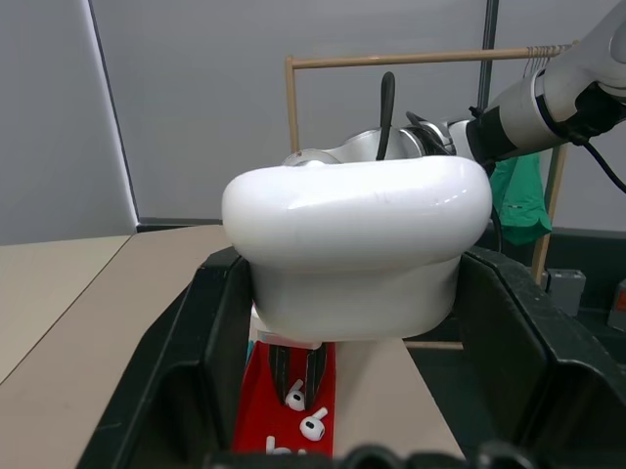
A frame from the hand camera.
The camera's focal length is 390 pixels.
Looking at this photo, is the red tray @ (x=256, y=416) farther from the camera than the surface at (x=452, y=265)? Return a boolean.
true

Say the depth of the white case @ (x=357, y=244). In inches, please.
3.0in

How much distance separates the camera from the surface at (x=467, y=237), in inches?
3.0in

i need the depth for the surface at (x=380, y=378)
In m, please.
0.314m

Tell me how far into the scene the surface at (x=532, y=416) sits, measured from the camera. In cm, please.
6.4cm

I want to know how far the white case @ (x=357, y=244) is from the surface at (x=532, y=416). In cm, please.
4.2cm

